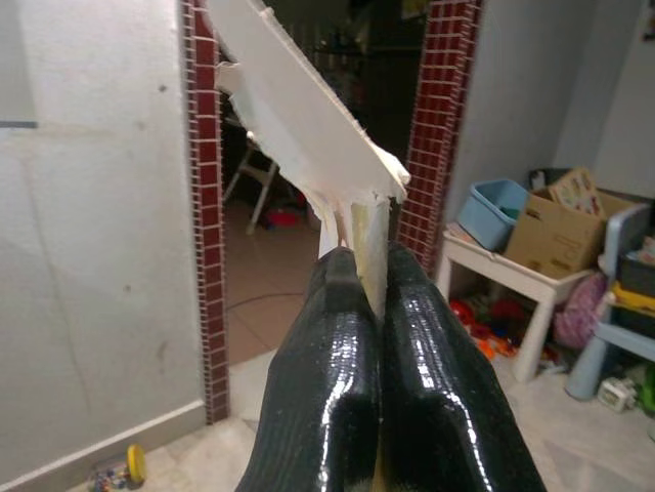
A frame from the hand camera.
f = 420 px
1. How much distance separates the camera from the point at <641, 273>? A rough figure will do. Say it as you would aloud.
One hundred fifteen centimetres
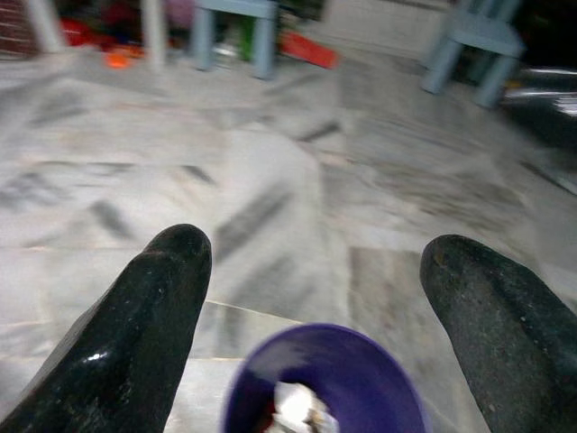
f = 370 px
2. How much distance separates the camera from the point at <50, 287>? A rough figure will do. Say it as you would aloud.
Eighty-four centimetres
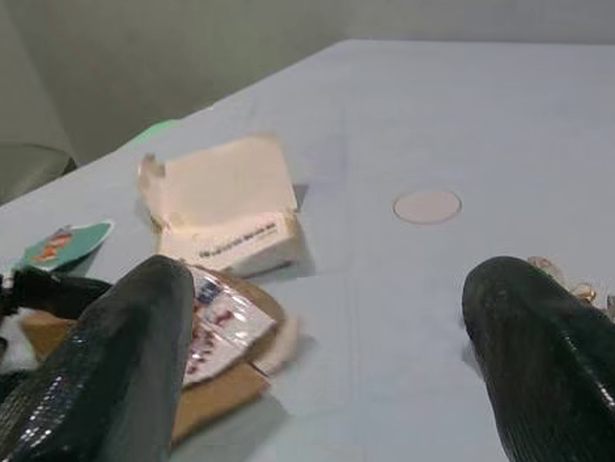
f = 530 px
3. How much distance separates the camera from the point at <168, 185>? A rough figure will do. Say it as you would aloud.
Forty-four centimetres
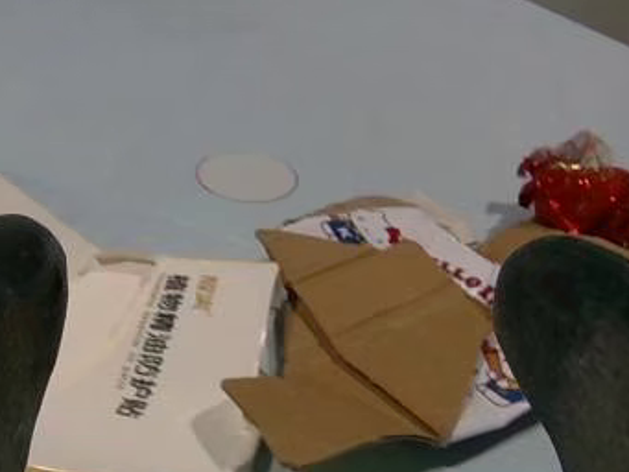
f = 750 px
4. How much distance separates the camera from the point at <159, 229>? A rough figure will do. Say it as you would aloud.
Thirty-three centimetres
